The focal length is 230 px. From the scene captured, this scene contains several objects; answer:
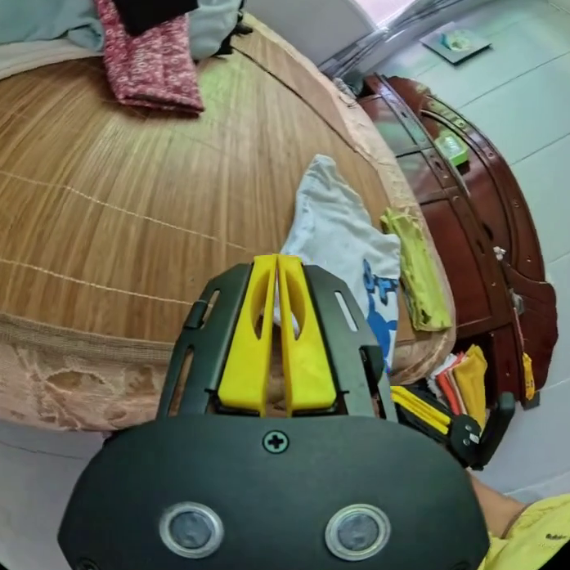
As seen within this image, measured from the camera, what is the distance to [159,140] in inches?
9.89

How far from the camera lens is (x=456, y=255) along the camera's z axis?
104.6cm

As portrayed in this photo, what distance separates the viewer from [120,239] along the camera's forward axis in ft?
0.617

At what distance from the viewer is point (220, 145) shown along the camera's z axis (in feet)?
1.103

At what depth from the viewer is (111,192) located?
0.190m

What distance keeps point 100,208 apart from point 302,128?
662 millimetres

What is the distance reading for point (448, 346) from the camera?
2.979 ft

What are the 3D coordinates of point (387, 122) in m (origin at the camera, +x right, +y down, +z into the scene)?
(0.847, -1.293, 1.459)

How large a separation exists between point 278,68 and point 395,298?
1028 mm

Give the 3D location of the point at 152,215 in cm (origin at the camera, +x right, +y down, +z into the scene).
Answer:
(-14.6, -7.4, 22.0)

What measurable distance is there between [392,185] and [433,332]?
0.854 m

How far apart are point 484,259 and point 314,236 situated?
118.2 cm

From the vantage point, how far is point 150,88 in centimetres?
22.0

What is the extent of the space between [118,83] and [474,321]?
1483 millimetres

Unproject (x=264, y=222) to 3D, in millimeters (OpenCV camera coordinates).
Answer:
(-32, -97, 349)

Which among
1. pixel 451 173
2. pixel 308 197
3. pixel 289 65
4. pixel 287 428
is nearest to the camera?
pixel 287 428

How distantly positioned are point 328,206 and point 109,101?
0.447 metres

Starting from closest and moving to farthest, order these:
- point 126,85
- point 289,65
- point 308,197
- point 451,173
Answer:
point 126,85 → point 308,197 → point 289,65 → point 451,173

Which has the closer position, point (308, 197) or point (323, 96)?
point (308, 197)

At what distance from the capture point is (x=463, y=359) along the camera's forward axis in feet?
2.783

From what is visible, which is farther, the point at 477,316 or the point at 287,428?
the point at 477,316

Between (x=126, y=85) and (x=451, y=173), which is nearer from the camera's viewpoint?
(x=126, y=85)

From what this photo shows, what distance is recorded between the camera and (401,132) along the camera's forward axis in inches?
54.13
